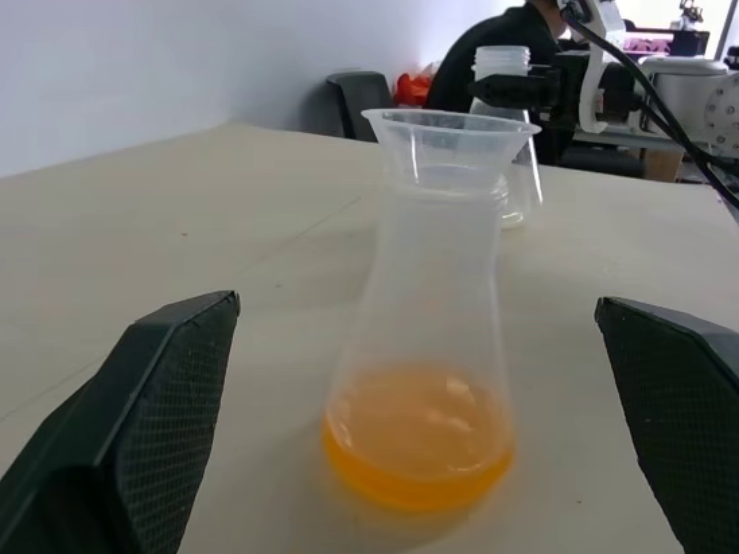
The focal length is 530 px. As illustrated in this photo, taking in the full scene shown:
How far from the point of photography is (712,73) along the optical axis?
0.337 metres

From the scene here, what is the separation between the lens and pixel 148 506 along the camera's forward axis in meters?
0.064

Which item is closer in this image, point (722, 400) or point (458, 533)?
point (722, 400)

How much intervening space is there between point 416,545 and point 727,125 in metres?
0.321

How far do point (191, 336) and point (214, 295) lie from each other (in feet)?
0.060

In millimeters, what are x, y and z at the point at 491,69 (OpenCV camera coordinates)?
(95, -161, 408)

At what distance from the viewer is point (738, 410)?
6.3 centimetres

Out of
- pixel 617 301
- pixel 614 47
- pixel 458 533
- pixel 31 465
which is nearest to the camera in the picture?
pixel 31 465

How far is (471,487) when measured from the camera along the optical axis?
0.225 meters

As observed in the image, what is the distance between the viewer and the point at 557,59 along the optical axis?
15.09 inches

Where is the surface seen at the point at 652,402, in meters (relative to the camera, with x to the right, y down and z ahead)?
(0.044, 0.020, 0.081)

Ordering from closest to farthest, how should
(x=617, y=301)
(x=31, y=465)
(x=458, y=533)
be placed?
1. (x=31, y=465)
2. (x=617, y=301)
3. (x=458, y=533)

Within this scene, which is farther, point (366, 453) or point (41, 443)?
point (366, 453)

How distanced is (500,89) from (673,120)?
0.123 metres

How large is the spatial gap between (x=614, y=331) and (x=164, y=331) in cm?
7.6

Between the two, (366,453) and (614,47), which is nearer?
(366,453)

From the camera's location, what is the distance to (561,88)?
37.7 cm

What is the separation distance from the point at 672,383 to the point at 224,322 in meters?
0.072

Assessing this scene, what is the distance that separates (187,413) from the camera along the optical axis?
7.5 cm

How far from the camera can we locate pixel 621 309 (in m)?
0.092

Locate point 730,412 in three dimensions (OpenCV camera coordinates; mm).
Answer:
(45, 17, 64)

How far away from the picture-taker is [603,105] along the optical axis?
1.198 feet

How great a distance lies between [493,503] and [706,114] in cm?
28.9
